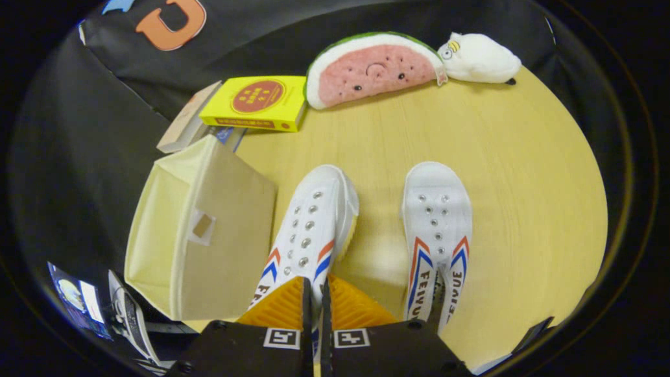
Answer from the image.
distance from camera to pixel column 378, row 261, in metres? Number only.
0.262
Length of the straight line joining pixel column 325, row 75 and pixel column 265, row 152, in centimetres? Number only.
22.2
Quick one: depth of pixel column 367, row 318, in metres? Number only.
0.082
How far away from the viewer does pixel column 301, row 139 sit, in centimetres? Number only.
41.3
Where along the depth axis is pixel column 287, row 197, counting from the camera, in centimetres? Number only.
35.3
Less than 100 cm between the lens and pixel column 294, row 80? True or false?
True
